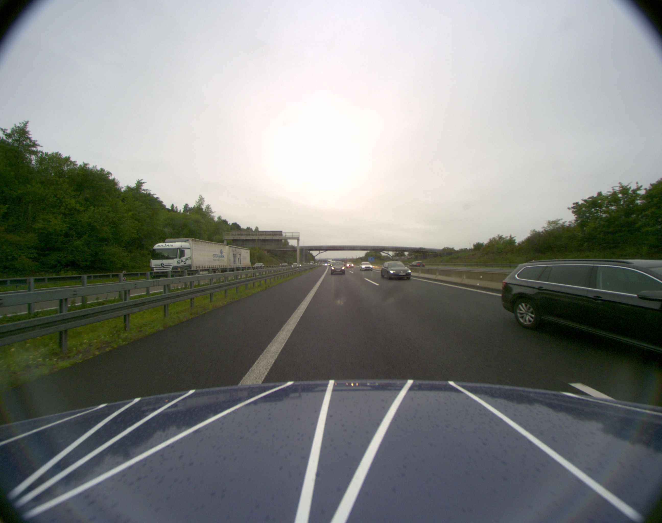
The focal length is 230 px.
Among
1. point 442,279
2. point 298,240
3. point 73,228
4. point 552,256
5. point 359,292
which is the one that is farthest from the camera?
point 298,240

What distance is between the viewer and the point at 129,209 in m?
33.0

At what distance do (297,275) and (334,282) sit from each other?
10.5m

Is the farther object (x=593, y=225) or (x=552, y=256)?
(x=552, y=256)

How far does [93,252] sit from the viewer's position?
79.7ft

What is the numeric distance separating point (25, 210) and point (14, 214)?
10.3ft

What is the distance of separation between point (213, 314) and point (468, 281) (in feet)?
43.0

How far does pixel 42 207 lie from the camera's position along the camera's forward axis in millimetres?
22301

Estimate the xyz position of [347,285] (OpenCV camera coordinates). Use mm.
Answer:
(1098, 1457, 16226)

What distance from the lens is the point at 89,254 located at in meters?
23.2

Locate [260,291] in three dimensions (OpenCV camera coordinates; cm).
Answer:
(-431, 163, 1404)

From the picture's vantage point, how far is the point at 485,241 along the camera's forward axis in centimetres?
5779

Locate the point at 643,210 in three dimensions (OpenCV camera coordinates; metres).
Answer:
(34.45, -5.90, 25.71)

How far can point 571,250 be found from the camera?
3185 cm

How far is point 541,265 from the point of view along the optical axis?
30.2 meters

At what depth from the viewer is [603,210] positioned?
2862 cm

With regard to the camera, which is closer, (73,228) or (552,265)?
(73,228)

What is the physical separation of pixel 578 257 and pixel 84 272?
190ft

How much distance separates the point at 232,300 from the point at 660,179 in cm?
4776

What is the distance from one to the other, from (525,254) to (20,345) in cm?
5232

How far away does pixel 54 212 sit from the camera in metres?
22.9

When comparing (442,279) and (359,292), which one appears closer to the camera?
(359,292)

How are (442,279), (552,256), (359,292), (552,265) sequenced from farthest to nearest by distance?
(552,256), (552,265), (442,279), (359,292)
